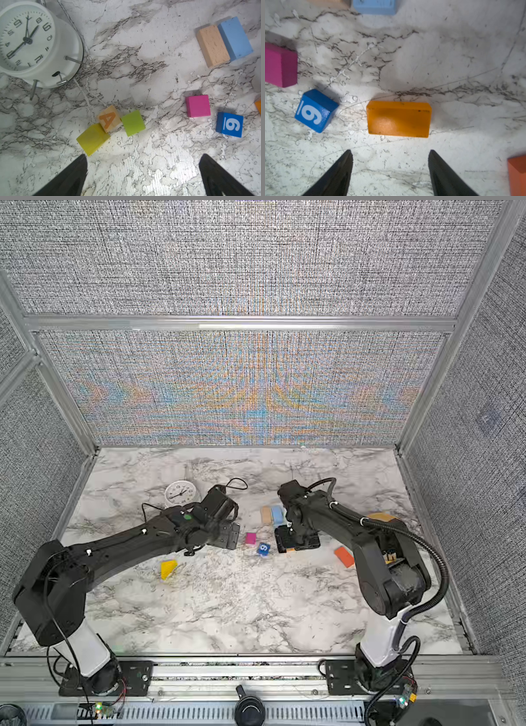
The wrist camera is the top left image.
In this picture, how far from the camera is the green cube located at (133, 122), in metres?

0.177

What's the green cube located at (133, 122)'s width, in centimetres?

3.1

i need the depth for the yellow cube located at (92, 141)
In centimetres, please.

16.3

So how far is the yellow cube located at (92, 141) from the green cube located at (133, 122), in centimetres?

6.3

